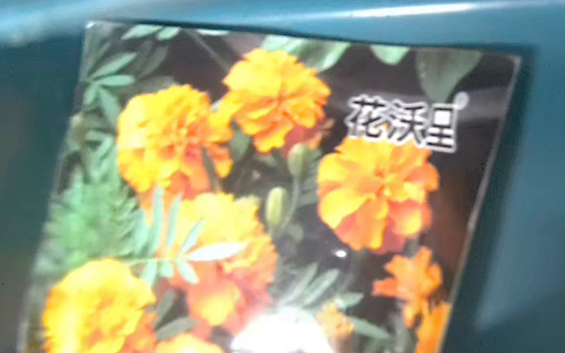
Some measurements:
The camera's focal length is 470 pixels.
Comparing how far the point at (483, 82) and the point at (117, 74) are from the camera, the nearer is the point at (483, 82).
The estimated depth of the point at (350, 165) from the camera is 4.2 inches.
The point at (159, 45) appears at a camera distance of 5.4 inches.
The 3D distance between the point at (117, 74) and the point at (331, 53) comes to 2.5 inches.
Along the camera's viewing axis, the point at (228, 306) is 4.6 inches out.
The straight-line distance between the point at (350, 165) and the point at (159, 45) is 2.5 inches.
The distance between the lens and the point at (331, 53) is 4.4 inches.
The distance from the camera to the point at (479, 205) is 3.6 inches.
